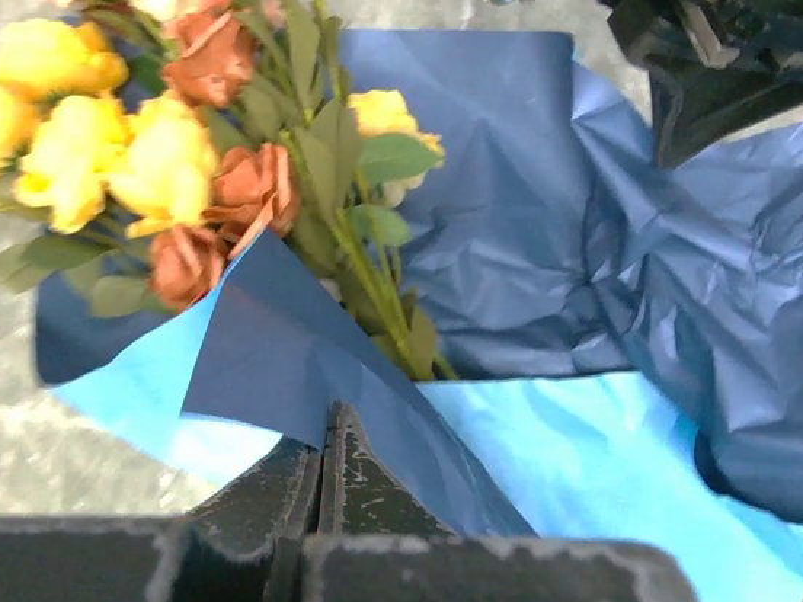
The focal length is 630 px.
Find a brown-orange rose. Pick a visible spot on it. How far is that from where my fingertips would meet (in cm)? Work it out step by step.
Where the fingertips would meet: pixel (333, 415), depth ≈ 14.9 cm
Brown-orange rose: pixel (255, 207), depth ≈ 27.7 cm
Forward = object depth - fingertip depth = 27.7 - 14.9 = 12.8 cm
Right of the fingertips ≈ -4.0 cm
Down from the fingertips ≈ -7.7 cm
Straight-line distance = sqrt(forward^2 + right^2 + down^2) = sqrt(12.8^2 + (-4.0)^2 + (-7.7)^2) = 15.5 cm
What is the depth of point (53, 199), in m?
0.282
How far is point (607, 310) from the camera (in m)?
0.331
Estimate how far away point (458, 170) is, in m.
0.351
